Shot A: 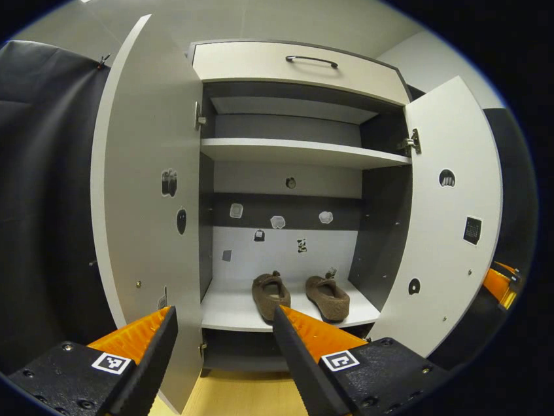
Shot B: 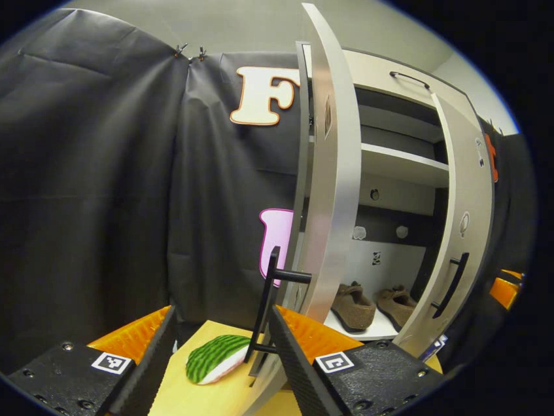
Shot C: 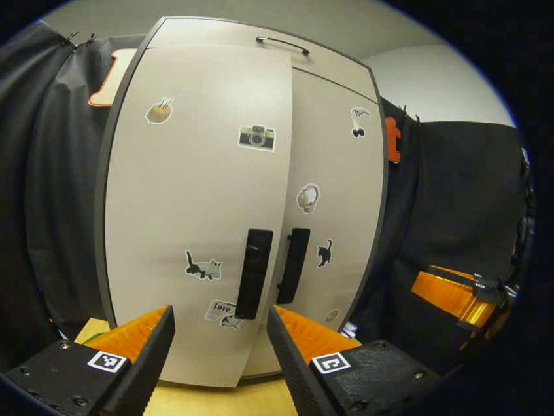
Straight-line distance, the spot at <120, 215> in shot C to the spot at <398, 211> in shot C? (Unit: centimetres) 99.6
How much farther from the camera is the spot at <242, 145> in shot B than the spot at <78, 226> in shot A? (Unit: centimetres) 27.4
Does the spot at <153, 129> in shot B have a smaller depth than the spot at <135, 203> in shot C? No
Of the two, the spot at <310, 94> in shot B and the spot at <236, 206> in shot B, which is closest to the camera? spot at <310, 94> in shot B
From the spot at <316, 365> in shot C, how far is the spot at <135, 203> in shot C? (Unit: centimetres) 25.7
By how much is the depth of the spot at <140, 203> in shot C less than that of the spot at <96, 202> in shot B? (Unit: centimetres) 13.9
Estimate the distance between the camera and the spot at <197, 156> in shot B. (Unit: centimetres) 70.1
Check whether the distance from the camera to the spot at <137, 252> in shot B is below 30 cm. No
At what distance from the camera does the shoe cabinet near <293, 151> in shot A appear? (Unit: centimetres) 43.3
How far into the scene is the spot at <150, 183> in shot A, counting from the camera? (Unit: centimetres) 18.3
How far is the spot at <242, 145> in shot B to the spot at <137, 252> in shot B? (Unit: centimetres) 54.2
